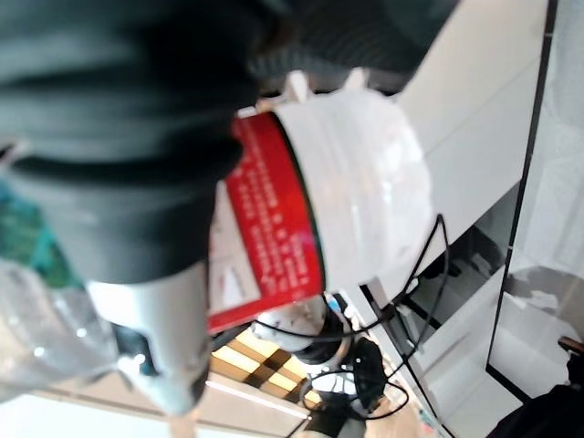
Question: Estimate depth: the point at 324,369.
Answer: 29 centimeters

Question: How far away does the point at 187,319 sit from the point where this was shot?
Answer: 7 centimeters

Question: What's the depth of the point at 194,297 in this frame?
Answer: 7 centimeters

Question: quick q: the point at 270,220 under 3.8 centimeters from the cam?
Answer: no

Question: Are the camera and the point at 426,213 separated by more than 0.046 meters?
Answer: yes

